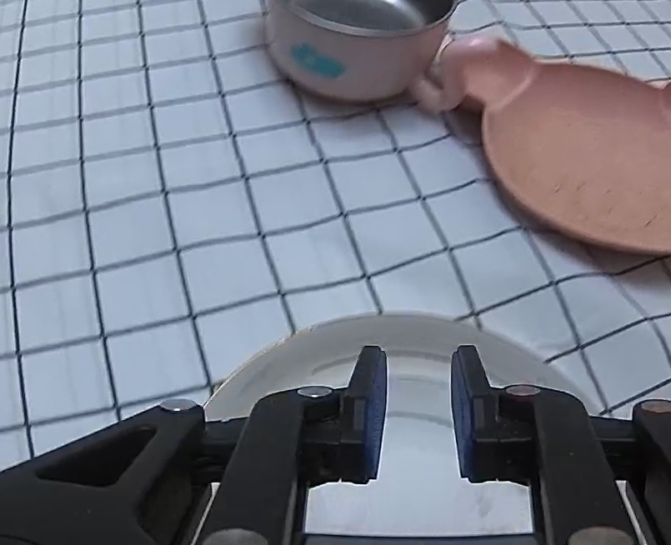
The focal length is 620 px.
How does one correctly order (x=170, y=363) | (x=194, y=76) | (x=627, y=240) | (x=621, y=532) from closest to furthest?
(x=621, y=532) → (x=170, y=363) → (x=627, y=240) → (x=194, y=76)

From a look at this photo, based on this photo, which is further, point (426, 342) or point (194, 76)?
point (194, 76)

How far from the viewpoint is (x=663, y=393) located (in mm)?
305

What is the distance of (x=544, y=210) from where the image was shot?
33.1cm

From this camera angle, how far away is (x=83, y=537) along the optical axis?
2.46 inches

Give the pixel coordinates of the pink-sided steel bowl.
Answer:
(358,23)

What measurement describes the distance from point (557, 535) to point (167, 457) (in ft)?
0.170

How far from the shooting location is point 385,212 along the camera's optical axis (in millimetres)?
348

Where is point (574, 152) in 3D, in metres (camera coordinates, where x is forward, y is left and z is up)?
(0.391, -0.160, 0.079)

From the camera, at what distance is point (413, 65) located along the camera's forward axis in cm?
35.7

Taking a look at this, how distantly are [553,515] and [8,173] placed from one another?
1.187 ft

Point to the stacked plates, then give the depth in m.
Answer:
[334, 357], 0.279 m

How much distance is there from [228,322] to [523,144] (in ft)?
0.721

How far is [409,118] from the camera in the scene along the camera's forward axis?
15.26 inches

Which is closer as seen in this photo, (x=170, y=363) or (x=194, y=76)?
(x=170, y=363)

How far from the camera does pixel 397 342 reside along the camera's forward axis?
0.282 metres

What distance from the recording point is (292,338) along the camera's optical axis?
26.9 centimetres

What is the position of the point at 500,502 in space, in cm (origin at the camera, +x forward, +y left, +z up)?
(26.5, -7.2, -10.6)

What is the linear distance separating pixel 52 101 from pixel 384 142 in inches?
8.67
